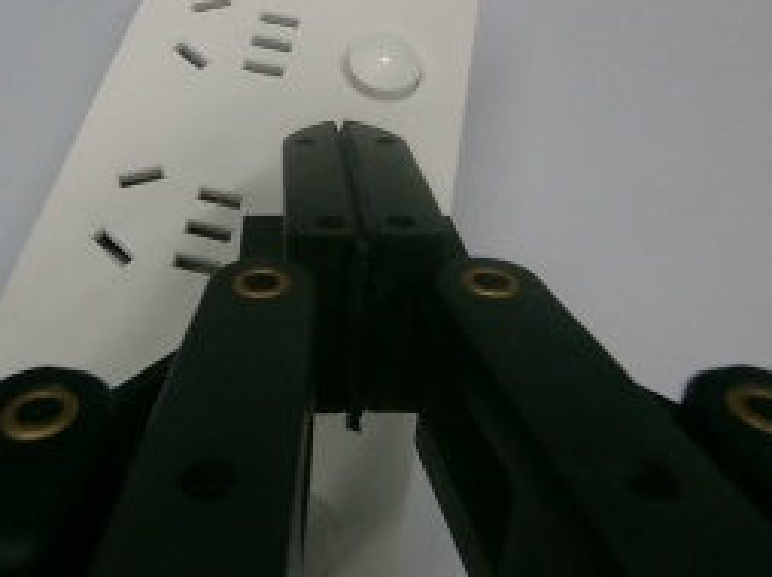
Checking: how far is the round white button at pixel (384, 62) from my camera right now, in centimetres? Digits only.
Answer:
13.2
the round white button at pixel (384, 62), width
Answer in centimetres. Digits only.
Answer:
1.5
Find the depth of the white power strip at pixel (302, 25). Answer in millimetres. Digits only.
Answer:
137
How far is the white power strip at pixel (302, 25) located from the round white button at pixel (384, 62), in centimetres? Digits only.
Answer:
1.9
